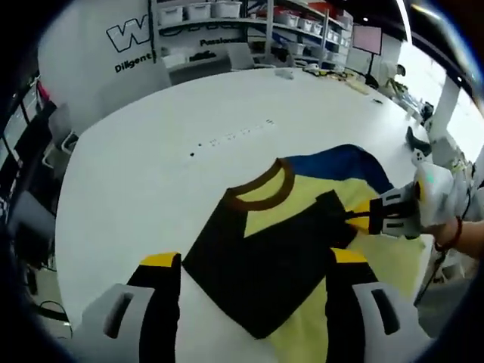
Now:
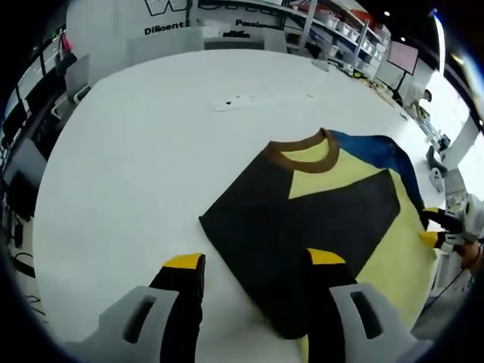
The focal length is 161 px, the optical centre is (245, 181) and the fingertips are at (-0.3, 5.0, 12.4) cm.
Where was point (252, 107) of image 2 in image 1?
[215, 150]
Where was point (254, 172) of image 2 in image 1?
[215, 220]
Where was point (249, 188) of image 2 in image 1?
[213, 235]
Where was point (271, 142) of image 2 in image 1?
[228, 189]
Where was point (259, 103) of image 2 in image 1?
[221, 145]
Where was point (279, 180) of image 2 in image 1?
[236, 223]
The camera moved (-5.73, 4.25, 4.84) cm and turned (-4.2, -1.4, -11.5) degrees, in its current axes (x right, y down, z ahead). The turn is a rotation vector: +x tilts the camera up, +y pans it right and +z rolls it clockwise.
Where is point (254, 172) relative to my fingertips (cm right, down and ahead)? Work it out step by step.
In image 1: (215, 220)
Lens distortion: small
Corrected for the turn = (215, 220) rotated by (4.2, 1.4, 11.5) degrees = (214, 201)
Parallax in x = 214 - 254 = -40 px
Pixels from centre = 214 - 245 = -31 px
Depth = (focal length * move right - pixels from centre * move ahead) / parallax = (161 * (-5.73) - (-31) * 4.84) / (-40) = (-922.53 - (-150.04)) / (-40) = -772.49 / (-40) = 19.3 cm
Right of the camera = (x - centre x) * depth / focal length = (254 - 245) * 19.3 / 161 = 1.1 cm
Down from the camera = (y - centre y) * depth / focal length = (172 - 181) * 19.3 / 161 = -1.1 cm
Offset = (right, down, depth) - fingertips = (1.1, -1.1, 19.3) - (-0.3, 5.0, 12.4) = (1.4, -6.1, 6.9) cm
If I closed now, would that point be between the fingertips? no
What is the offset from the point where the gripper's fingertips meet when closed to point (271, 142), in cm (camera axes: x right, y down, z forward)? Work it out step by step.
In image 1: (228, 189)
Lens distortion: small
Corrected for the turn = (228, 189) rotated by (4.2, 1.4, 11.5) degrees = (232, 174)
Parallax in x = 232 - 271 = -39 px
Pixels from centre = 232 - 245 = -13 px
Depth = (focal length * move right - pixels from centre * move ahead) / parallax = (161 * (-5.73) - (-13) * 4.84) / (-39) = (-922.53 - (-62.92)) / (-39) = -859.61 / (-39) = 22.0 cm
Right of the camera ≈ 3.7 cm
Down from the camera ≈ -5.5 cm
Offset = (right, down, depth) - fingertips = (3.7, -5.5, 22.0) - (-0.3, 5.0, 12.4) = (4.0, -10.5, 9.6) cm
If I closed now, would that point be between the fingertips? no
